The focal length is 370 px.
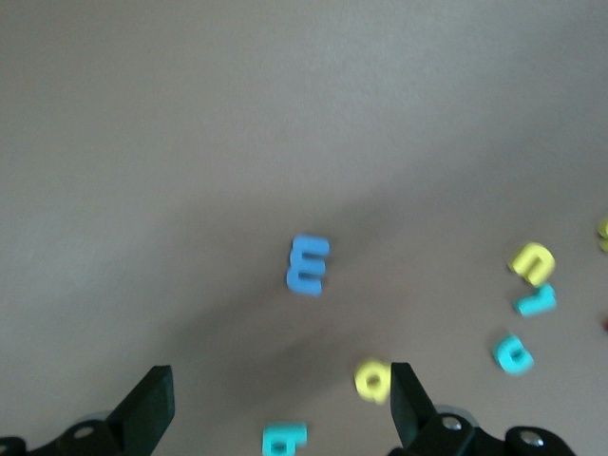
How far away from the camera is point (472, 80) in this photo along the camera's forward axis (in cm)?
23.2

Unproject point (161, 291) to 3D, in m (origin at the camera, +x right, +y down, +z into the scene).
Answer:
(-0.097, 0.039, 0.245)

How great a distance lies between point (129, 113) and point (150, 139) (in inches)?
0.76

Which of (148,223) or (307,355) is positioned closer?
(148,223)

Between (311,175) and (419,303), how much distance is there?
116mm

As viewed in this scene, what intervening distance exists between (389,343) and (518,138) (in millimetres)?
163

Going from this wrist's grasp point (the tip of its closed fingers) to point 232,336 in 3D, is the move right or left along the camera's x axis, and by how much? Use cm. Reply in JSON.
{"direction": "left", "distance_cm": 4.1}

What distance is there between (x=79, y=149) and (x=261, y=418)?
21.8 centimetres

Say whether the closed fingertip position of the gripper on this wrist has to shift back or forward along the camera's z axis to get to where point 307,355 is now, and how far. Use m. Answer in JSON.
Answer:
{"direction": "forward", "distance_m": 0.093}

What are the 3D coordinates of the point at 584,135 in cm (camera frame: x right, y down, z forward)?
(18.4, -6.4, 24.2)

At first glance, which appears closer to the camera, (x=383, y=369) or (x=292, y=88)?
(x=292, y=88)

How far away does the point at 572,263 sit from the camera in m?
0.256

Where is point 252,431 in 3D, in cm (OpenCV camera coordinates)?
(-4.0, 14.5, 26.5)

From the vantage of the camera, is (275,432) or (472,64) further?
(275,432)

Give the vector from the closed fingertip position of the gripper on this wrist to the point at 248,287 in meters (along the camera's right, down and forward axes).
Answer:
(-0.029, -0.025, 0.083)

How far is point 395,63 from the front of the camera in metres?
0.228

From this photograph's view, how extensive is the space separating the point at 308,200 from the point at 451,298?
0.121 m

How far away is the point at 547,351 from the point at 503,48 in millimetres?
212

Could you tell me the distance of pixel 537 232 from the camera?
0.824 feet

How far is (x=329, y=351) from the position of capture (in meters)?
0.258

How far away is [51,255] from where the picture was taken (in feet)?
0.777

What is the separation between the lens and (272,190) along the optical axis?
0.237 meters

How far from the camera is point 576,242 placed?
25.4cm

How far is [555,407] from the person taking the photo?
0.275 meters

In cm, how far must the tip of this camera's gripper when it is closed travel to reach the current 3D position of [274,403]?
11.6
